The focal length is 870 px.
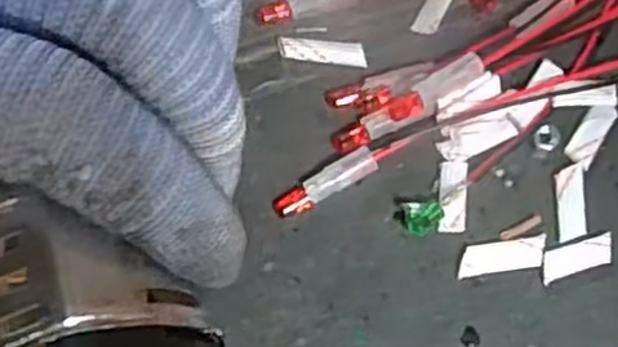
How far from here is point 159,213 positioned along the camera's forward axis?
150mm

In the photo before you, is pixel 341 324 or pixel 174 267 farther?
pixel 341 324

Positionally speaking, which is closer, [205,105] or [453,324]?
[205,105]

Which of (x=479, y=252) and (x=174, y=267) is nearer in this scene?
(x=174, y=267)

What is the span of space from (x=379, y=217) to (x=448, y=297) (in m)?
0.03

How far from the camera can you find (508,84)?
226 millimetres

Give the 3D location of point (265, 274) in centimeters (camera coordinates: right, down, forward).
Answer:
(-1.1, 2.4, 21.2)

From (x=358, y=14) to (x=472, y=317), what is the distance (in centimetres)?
8.6

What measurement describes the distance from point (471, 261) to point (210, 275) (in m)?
0.08

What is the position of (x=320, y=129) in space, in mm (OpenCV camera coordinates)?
(3, -11, 225)

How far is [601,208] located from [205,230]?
11.1 centimetres

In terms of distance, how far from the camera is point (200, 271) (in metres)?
0.16

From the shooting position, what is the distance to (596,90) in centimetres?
22.5

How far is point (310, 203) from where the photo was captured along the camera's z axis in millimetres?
215

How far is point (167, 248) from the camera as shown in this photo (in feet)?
0.50

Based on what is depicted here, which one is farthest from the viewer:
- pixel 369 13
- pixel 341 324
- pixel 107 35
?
pixel 369 13

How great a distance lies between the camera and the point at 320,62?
0.753 feet

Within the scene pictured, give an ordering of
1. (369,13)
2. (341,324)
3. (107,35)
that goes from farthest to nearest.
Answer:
(369,13), (341,324), (107,35)

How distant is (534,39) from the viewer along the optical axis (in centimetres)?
23.0

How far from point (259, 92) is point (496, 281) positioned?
0.08m

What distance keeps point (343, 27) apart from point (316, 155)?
3.7 centimetres

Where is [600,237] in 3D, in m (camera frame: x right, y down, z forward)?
(0.072, 0.016, 0.213)

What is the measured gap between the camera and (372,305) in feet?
0.69
